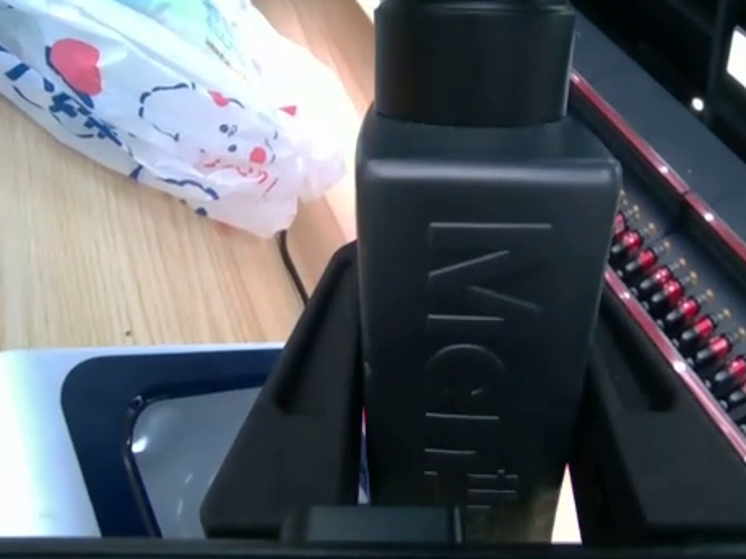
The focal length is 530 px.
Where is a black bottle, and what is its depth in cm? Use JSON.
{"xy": [490, 176], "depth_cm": 6.7}
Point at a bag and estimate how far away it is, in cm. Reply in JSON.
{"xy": [150, 69], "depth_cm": 23.2}
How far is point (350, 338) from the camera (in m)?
0.091
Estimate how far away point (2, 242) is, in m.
0.168
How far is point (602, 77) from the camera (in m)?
2.414
